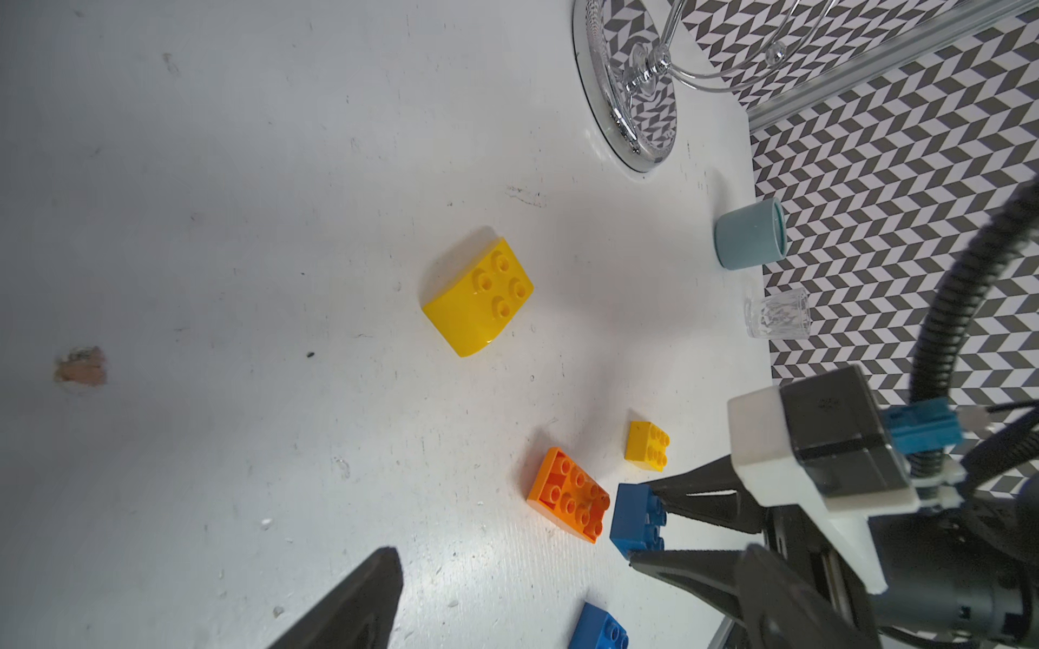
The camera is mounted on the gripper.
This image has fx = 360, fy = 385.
Input: What would you say the width of the orange oblong brick at <571, 501> is in centimeters? A rough figure will do. Reply in plain English.
Output: The real width of the orange oblong brick at <571, 501> is roughly 3 centimeters.
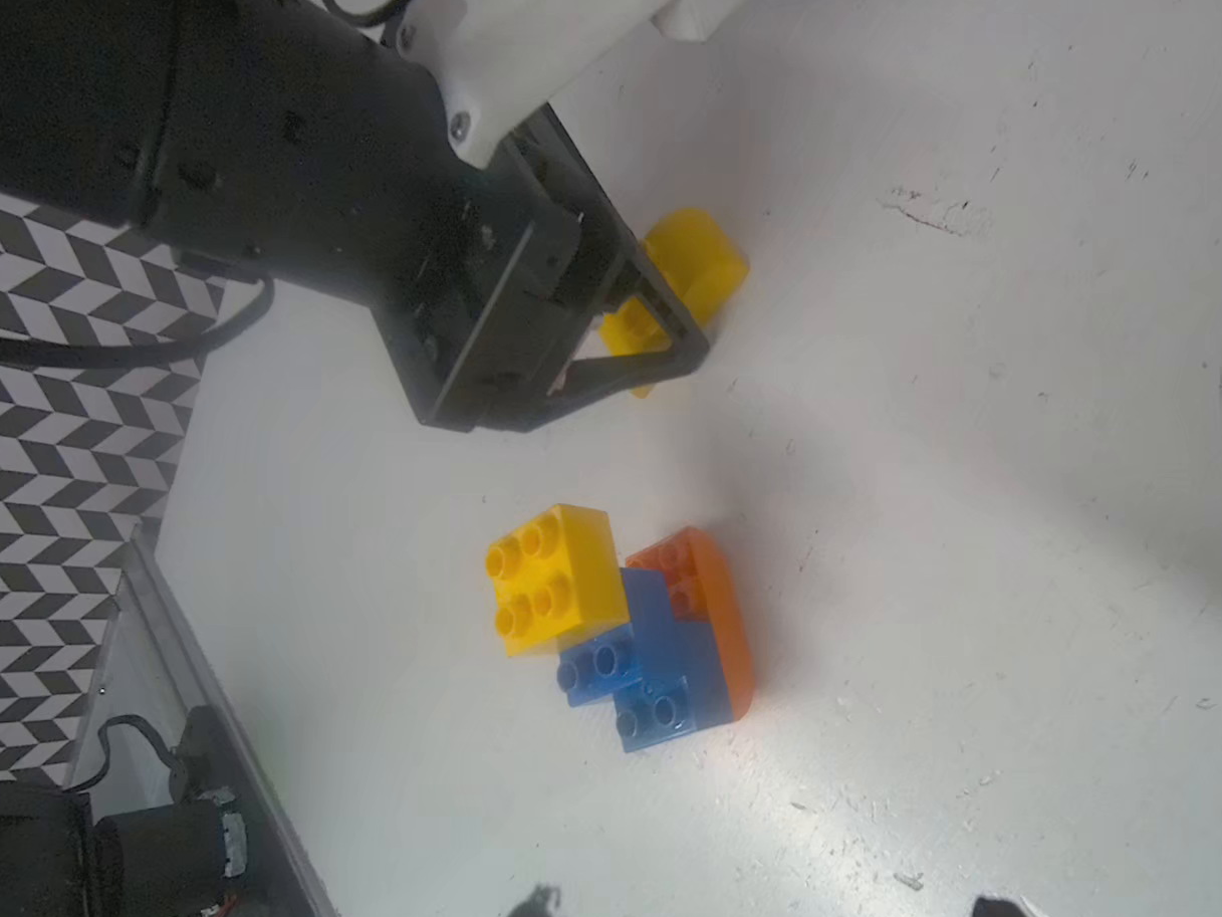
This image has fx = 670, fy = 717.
Input: What would you say the width of the studded yellow brick at <550, 562> is in centimeters? A rough figure will do. Reply in plain English.
Output: The real width of the studded yellow brick at <550, 562> is roughly 4 centimeters.
